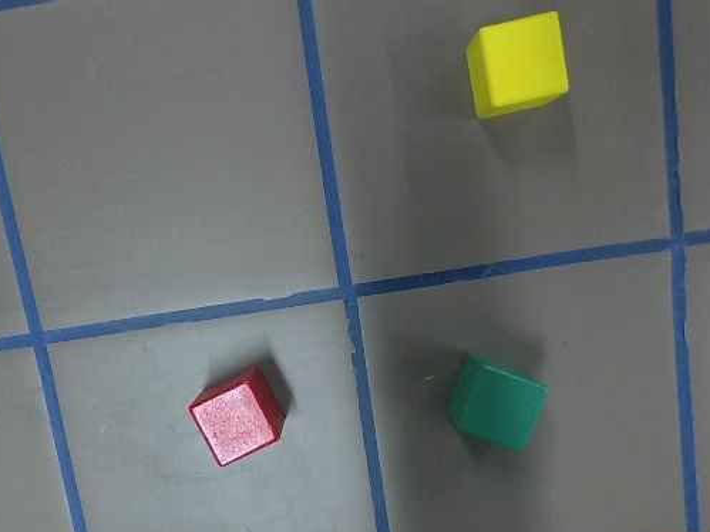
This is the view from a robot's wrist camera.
Does a push to the left in the image carry the green cube located at [497, 401] toward or away from the red block located at [238, 413]?
Answer:
toward
Would a hand coming straight in from the right edge of the frame pass the red block located at [238, 413]'s horizontal position before reaching the green cube located at [497, 401]'s?
Answer:
no
